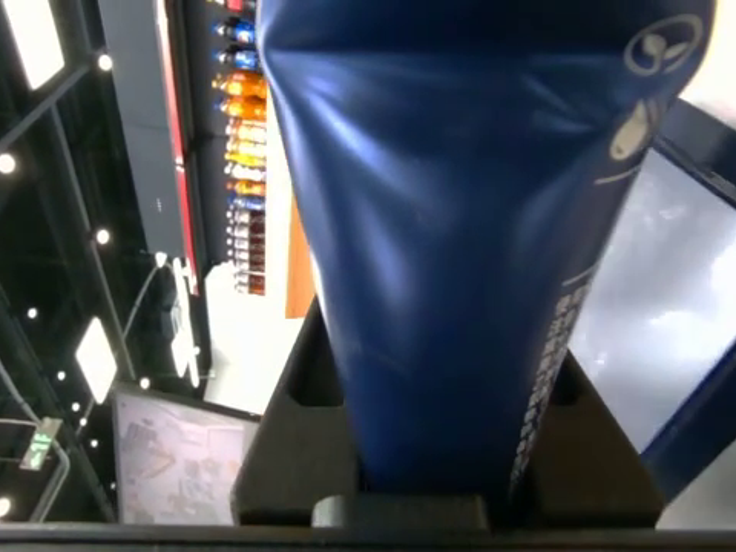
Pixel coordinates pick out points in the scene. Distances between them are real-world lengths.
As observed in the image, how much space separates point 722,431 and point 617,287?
3.8 centimetres

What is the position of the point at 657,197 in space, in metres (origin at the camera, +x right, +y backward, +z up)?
(0.061, -0.103, 0.017)

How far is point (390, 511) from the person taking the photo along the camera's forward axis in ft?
0.207

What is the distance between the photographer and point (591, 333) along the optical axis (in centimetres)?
12.5

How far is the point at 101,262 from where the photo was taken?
13.646 feet

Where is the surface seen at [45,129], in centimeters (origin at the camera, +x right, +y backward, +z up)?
(-229.0, -360.7, 104.2)

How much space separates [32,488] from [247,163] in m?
3.103

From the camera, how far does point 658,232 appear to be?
10.3 cm

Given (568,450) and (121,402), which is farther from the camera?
(121,402)

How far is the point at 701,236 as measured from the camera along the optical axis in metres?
0.092

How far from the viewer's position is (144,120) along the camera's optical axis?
2170 mm

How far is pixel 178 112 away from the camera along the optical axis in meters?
1.936

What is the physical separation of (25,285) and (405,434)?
421.4 cm

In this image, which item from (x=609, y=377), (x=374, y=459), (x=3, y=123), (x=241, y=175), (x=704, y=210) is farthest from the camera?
(x=3, y=123)

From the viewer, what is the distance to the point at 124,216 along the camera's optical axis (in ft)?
14.018

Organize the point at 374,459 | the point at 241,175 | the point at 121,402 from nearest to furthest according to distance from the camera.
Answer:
1. the point at 374,459
2. the point at 121,402
3. the point at 241,175

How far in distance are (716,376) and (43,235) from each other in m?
4.307

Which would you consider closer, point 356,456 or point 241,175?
point 356,456

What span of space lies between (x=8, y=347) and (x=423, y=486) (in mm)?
4176

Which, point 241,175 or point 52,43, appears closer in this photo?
point 241,175

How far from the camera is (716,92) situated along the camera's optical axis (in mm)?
91

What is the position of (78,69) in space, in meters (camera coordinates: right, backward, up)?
(-2.130, -3.739, 1.524)

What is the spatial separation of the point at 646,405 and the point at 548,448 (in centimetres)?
4.6
